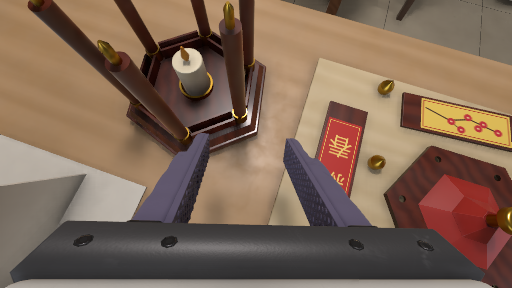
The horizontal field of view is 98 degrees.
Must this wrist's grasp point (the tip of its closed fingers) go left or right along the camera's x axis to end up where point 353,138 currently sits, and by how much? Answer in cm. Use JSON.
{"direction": "right", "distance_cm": 14.3}

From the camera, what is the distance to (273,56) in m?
0.364

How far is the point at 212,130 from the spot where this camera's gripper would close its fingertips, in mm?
97

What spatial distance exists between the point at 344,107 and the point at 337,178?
104 millimetres

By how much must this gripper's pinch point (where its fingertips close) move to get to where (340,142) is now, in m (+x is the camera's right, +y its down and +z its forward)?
(0.124, -0.006, 0.100)

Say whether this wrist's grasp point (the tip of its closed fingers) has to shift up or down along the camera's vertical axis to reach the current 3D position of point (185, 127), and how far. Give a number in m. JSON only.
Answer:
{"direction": "up", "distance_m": 0.024}

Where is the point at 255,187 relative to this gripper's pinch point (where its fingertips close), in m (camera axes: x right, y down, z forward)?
(0.007, 0.055, 0.096)

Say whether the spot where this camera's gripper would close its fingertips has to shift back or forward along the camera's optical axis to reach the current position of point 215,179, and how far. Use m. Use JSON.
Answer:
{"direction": "forward", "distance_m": 0.098}

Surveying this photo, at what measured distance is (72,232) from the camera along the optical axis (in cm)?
6.7

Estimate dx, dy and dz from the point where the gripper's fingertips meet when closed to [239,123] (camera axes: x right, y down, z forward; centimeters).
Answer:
(-1.4, -3.1, 9.5)

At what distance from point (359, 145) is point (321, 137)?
5.3cm

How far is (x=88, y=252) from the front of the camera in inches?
2.41

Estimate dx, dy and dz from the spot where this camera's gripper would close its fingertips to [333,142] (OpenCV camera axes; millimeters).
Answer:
(114, -6, 100)

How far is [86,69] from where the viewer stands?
0.350 meters

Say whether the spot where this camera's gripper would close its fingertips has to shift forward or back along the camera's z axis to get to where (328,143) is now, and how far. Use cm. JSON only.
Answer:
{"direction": "forward", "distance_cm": 10.0}

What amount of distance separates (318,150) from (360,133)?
66mm

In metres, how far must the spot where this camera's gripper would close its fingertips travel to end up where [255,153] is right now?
0.110

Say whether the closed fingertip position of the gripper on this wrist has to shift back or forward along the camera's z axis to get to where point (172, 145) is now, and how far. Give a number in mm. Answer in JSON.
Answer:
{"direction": "forward", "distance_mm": 89}

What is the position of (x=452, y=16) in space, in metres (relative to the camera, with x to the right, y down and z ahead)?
(1.290, -0.837, 1.475)

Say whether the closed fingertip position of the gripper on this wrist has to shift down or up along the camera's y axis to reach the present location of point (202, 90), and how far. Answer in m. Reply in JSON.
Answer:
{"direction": "up", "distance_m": 0.075}
